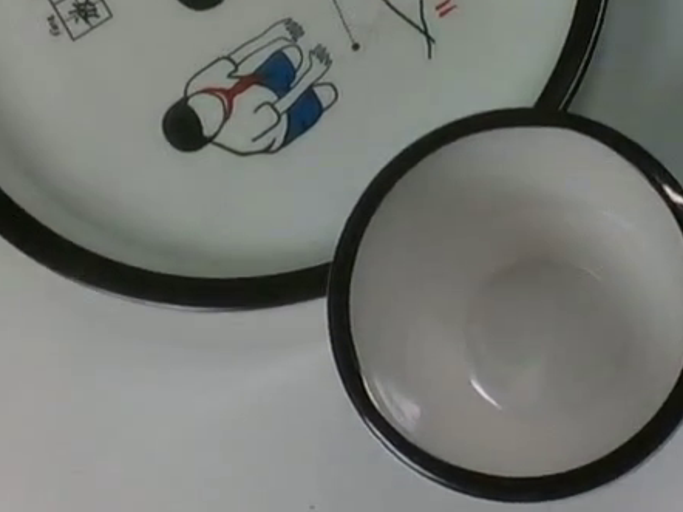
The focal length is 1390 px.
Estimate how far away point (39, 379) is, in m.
0.358
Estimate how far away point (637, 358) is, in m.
0.301
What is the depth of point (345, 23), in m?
0.373
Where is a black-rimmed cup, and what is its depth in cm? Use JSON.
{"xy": [521, 305], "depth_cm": 33.2}
